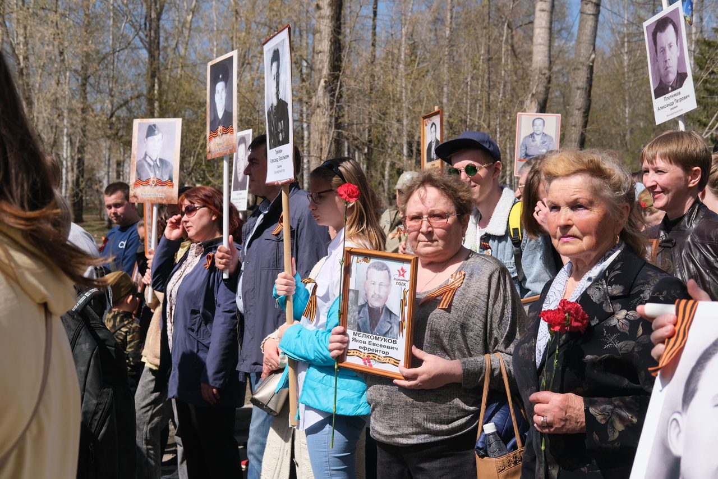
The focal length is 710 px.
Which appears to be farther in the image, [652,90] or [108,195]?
[108,195]

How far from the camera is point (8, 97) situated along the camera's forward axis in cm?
142

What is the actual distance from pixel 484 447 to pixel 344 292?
850 mm

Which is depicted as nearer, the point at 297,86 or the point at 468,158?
the point at 468,158

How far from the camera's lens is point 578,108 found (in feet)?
36.2

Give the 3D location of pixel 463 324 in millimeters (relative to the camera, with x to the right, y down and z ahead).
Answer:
(427, 346, 2906)

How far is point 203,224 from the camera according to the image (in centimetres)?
505

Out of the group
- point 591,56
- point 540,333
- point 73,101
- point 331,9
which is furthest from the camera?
point 73,101

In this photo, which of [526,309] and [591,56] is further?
[591,56]

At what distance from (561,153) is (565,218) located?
0.94 feet

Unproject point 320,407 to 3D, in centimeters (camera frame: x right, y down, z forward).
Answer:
(-18, 78, 330)

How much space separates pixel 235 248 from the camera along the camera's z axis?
4.94m

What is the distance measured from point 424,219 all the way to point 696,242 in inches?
63.1

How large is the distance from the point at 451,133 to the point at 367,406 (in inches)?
687

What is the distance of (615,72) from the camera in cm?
3353

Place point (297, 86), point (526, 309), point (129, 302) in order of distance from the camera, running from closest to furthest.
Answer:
point (526, 309)
point (129, 302)
point (297, 86)

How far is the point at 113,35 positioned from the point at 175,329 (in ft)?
86.4

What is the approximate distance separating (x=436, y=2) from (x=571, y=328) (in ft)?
76.8

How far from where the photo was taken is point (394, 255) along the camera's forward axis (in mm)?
2879

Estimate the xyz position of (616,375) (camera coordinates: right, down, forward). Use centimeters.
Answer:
(81, 43, 223)

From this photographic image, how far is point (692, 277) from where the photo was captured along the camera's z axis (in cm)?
366

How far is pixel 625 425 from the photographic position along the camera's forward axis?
220cm

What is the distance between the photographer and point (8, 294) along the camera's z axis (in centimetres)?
129
